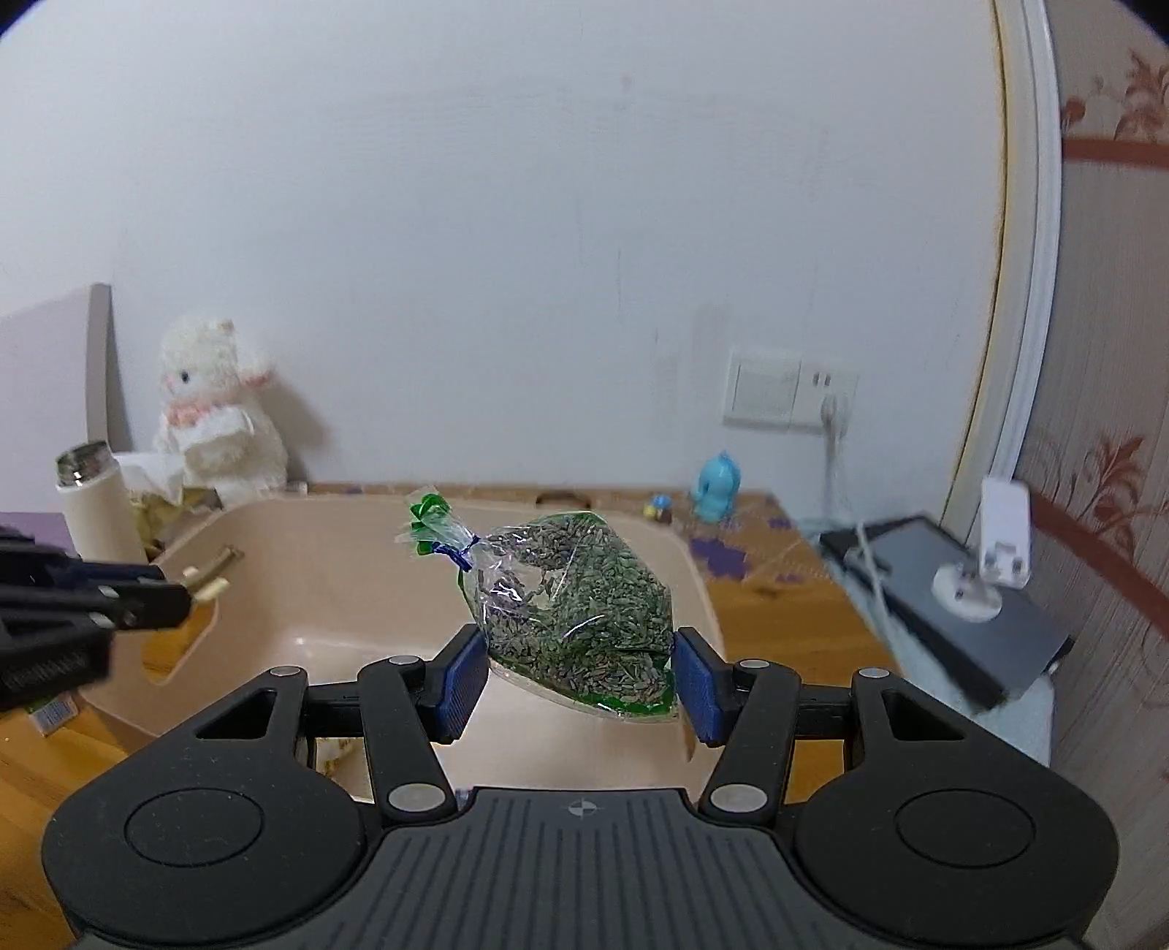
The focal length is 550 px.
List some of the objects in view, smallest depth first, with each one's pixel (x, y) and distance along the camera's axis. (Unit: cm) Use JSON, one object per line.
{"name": "beige plastic bin", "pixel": [324, 586], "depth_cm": 35.4}
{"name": "white plush toy", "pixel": [212, 416], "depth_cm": 45.6}
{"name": "blue toy figurine", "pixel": [715, 489], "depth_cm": 57.6}
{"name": "white wall socket", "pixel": [774, 389], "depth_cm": 61.4}

